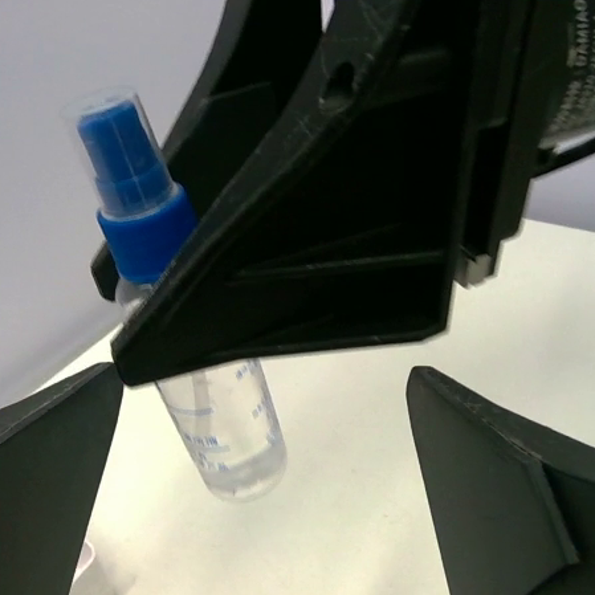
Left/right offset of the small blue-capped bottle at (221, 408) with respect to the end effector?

My estimate is 1 cm to the left.

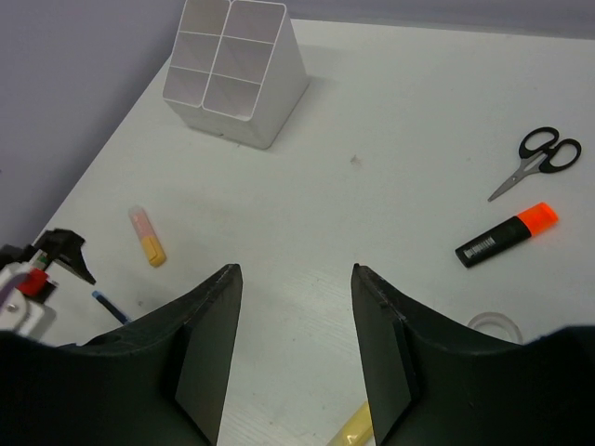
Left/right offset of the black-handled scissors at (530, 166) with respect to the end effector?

My estimate is 27 cm to the right.

